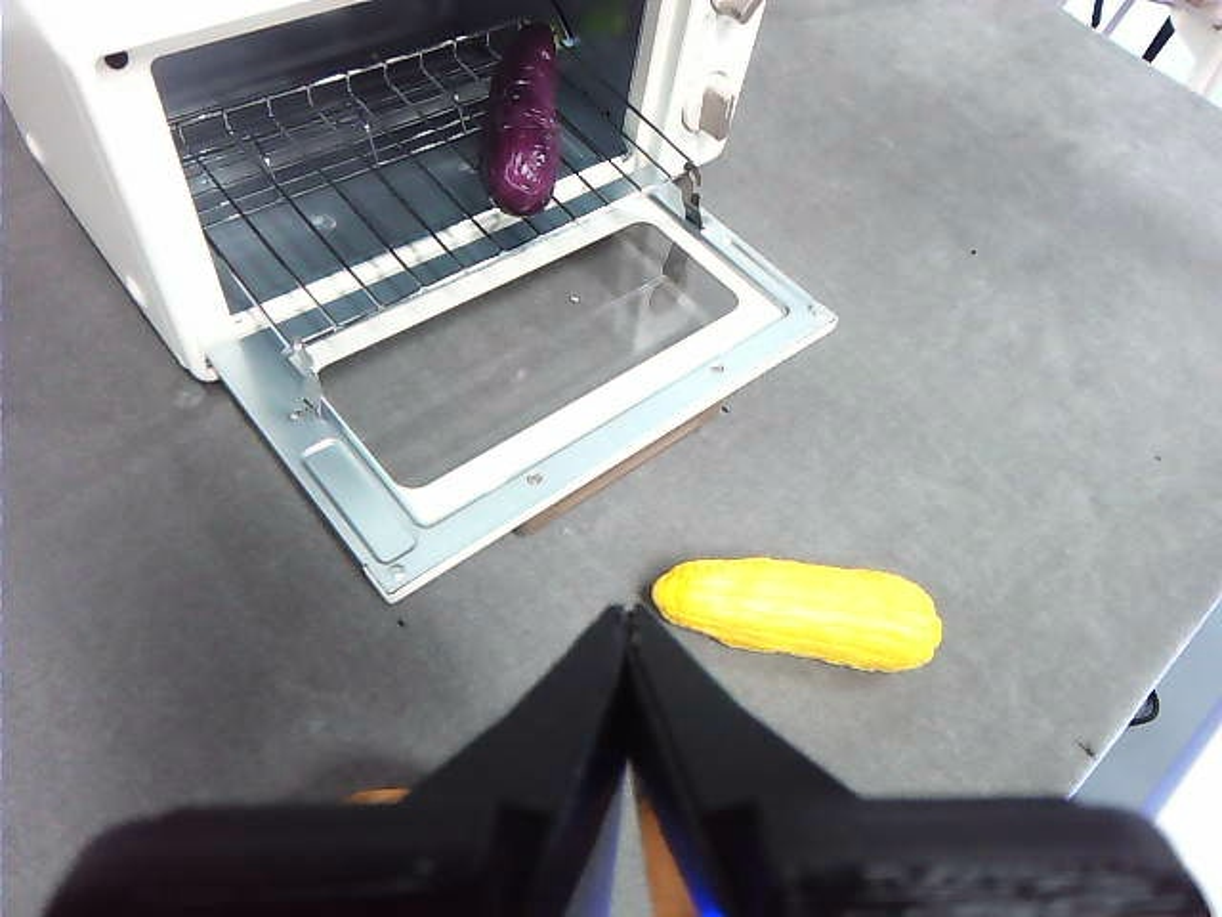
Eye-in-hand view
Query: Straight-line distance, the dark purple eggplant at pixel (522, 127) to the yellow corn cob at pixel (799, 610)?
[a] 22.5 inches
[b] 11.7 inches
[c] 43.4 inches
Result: [b]
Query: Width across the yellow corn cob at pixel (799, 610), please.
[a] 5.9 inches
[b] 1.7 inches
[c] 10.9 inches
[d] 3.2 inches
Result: [b]
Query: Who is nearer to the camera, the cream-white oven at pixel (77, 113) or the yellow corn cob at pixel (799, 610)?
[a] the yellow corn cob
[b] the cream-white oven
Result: [b]
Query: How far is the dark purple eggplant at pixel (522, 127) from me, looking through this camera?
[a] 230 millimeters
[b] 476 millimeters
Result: [b]
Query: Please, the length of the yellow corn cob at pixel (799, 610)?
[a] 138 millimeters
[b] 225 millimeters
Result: [a]
